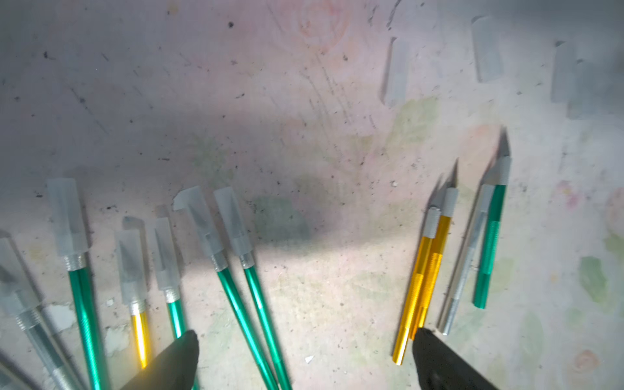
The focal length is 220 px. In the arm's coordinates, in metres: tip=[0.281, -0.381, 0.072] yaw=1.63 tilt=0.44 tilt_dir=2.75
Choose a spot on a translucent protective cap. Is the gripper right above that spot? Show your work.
Translucent protective cap: pixel (68, 225)
Spot straight below the gripper: (289, 279)
Gap right in the image ≈ -0.125 m
Gap up in the image ≈ 0.039 m
Image right, in the arm's axes = (cos(yaw), sin(yaw)) = (cos(1.63), sin(1.63)) = (-0.059, 0.998)
Image up, in the arm's axes = (-sin(yaw), cos(yaw)) = (-0.998, -0.059)
Move = gap right × image right + gap up × image up = -0.125 × (-0.059, 0.998) + 0.039 × (-0.998, -0.059) = (-0.032, -0.127) m
New position = tip + move = (0.281, -0.381) + (-0.032, -0.127) = (0.249, -0.508) m
Length of the move = √((-0.032)² + (-0.127)²) = 0.131 m
Lined up (within 0.02 m)? 0.131 ≥ 0.02, so no
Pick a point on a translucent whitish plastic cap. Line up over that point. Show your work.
Translucent whitish plastic cap: pixel (131, 267)
Spot straight below the gripper: (289, 279)
Gap right in the image ≈ -0.095 m
Gap up in the image ≈ 0.015 m
Image right, in the arm's axes = (cos(yaw), sin(yaw)) = (cos(1.63), sin(1.63)) = (-0.059, 0.998)
Image up, in the arm's axes = (-sin(yaw), cos(yaw)) = (-0.998, -0.059)
Move = gap right × image right + gap up × image up = -0.095 × (-0.059, 0.998) + 0.015 × (-0.998, -0.059) = (-0.009, -0.096) m
New position = tip + move = (0.281, -0.381) + (-0.009, -0.096) = (0.272, -0.477) m
Length of the move = √((-0.009)² + (-0.096)²) = 0.096 m
Lined up already (within 0.02 m)? 0.096 ≥ 0.02, so no
